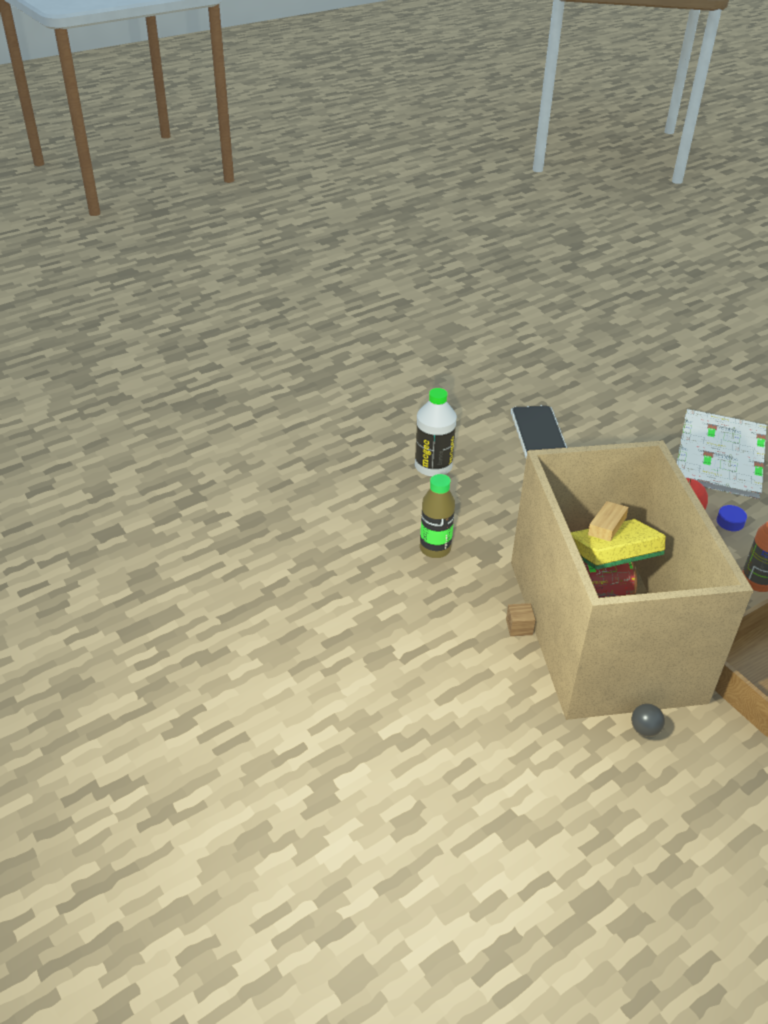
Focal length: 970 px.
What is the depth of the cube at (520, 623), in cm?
137.7
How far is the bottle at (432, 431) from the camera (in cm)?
160.8
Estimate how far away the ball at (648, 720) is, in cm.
120.5
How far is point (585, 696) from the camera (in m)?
1.25
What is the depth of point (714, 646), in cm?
122.2
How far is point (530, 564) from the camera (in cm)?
139.1
